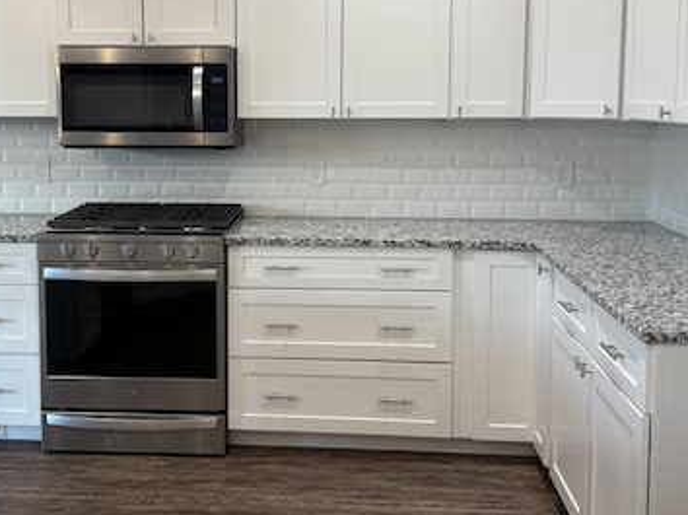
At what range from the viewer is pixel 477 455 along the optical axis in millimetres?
3452

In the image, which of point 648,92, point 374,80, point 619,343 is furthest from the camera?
point 374,80

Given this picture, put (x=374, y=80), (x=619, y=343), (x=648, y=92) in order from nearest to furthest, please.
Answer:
1. (x=619, y=343)
2. (x=648, y=92)
3. (x=374, y=80)

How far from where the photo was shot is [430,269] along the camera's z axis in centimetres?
326

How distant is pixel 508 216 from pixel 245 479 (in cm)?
172

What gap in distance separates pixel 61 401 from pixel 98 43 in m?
1.58

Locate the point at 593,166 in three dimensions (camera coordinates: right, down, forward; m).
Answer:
(1.18, -0.44, 3.73)

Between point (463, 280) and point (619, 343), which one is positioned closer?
point (619, 343)

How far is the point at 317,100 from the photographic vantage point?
11.2 feet

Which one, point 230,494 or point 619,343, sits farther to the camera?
point 230,494

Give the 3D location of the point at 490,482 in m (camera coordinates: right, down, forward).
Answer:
(0.57, 0.88, 3.21)

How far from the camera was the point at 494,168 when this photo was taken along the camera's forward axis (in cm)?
375

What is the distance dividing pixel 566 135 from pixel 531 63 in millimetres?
510

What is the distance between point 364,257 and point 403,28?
1.03 m

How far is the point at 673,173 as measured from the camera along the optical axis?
3477 mm

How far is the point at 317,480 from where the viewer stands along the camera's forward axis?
3.17 metres

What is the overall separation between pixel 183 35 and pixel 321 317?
4.56 feet

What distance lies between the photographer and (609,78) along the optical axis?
3.13 metres

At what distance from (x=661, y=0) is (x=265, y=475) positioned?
2.34 metres

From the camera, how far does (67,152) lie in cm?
372

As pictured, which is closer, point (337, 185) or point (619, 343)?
point (619, 343)

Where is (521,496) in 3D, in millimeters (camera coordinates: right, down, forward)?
(671, 900, 3104)

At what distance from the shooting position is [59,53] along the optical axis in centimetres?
328
